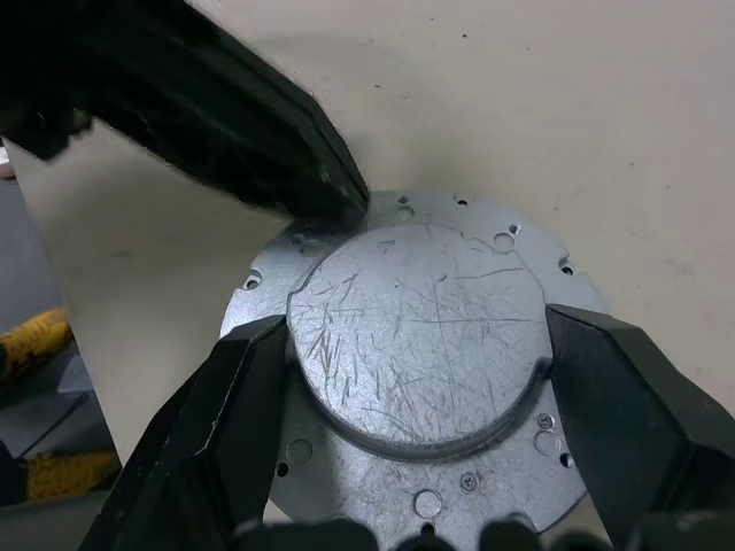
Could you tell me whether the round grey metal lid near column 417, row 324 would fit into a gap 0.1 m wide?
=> yes
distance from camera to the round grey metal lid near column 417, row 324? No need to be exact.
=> 0.10 m from the camera.
